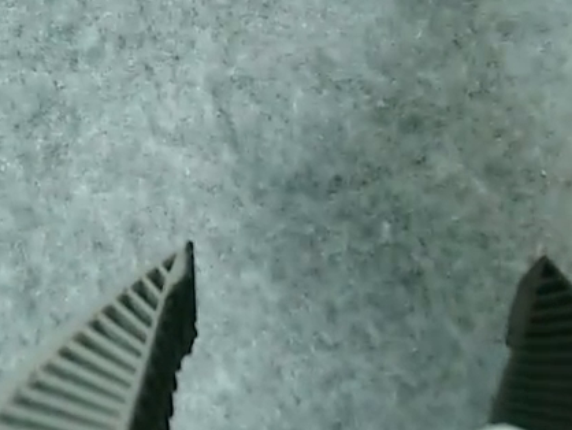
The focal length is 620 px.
Can you tell how far the spot at (430, 263) is from the camera? Spell it out.

Sixteen centimetres

What's the distance to the spot at (560, 96) from the camera position? Spell it out.

Sixteen centimetres

Tell me the distance between the camera and the spot at (444, 271). Spell it out.

Sixteen centimetres

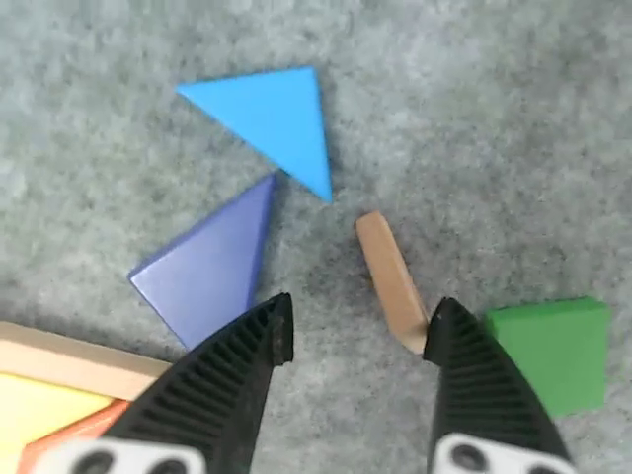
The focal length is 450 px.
Can you tell how far the blue triangle @ (272, 114) is from the camera? Spell it out.

Eleven centimetres

What's the distance to the purple triangle @ (208, 269) from the camera position? Spell it out.

Twelve centimetres

Tell me the distance between the camera and the green square @ (550, 352). Spell it out.

Fourteen centimetres

